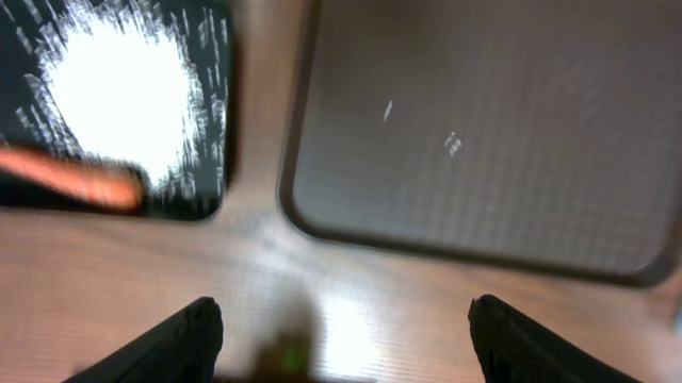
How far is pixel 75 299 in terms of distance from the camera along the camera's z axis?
0.326m

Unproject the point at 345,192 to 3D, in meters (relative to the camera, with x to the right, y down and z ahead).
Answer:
(0.001, -0.001, 0.328)

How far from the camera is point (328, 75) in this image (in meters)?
0.315

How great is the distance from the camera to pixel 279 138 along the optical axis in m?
0.321

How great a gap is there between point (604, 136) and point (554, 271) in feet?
0.470

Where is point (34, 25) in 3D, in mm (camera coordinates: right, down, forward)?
(-268, -145, 296)

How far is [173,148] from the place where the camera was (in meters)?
0.317

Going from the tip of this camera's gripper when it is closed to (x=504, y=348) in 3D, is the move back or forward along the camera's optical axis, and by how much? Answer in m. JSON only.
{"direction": "back", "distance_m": 0.017}

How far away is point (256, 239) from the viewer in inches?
13.05

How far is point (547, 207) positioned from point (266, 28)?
318mm

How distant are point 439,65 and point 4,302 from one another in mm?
463

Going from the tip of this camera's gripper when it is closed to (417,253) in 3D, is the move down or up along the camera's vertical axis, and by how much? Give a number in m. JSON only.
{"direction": "down", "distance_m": 0.026}

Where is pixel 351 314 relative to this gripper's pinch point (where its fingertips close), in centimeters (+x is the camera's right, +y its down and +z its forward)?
(0.8, 8.8, 25.1)

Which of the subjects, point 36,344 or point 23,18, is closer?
point 23,18

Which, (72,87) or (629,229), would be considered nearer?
(72,87)

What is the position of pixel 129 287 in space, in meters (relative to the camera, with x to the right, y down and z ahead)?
(-0.206, 0.091, 0.329)

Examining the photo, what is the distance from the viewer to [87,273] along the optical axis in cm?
32.4

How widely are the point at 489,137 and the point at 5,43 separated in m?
0.439

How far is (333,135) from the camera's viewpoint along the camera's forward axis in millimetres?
321

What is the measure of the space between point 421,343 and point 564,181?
0.217m

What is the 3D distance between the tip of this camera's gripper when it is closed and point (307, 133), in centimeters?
24.3

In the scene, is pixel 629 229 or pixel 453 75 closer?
pixel 453 75

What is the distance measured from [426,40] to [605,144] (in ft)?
0.676

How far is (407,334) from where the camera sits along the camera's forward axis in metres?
0.352

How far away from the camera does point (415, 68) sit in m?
0.319
